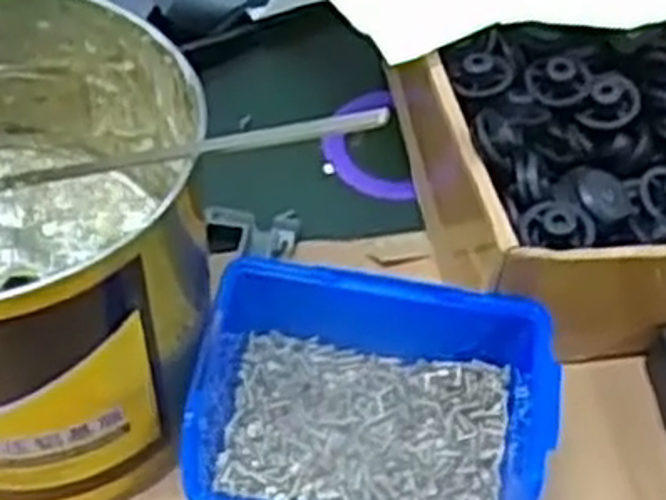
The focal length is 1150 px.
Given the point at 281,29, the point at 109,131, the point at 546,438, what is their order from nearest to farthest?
1. the point at 546,438
2. the point at 109,131
3. the point at 281,29

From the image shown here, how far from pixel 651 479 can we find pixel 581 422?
0.106ft

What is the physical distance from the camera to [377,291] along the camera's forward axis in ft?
1.248

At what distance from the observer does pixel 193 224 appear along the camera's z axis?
0.342 m

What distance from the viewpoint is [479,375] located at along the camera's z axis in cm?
39.1

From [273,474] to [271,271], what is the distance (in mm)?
66

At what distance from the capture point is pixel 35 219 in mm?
391

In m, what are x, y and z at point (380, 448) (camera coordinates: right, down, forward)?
(0.016, 0.066, 0.382)

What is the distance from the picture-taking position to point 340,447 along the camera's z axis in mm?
383

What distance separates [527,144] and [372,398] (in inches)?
3.97

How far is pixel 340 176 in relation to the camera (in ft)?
1.553

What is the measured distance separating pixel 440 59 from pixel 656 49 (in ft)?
0.260

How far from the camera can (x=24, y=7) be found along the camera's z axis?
35.4 cm

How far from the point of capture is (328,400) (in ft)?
1.294

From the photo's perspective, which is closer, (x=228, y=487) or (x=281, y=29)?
(x=228, y=487)

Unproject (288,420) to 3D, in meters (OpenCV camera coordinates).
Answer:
(-0.015, 0.058, 0.389)

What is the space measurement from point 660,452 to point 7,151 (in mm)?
247

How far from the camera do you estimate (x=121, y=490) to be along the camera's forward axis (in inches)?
14.77

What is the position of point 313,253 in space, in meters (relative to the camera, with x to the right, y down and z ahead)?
(-0.008, 0.001, 0.452)

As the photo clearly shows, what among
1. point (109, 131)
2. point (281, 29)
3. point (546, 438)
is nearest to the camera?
point (546, 438)

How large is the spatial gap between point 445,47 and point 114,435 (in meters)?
0.178
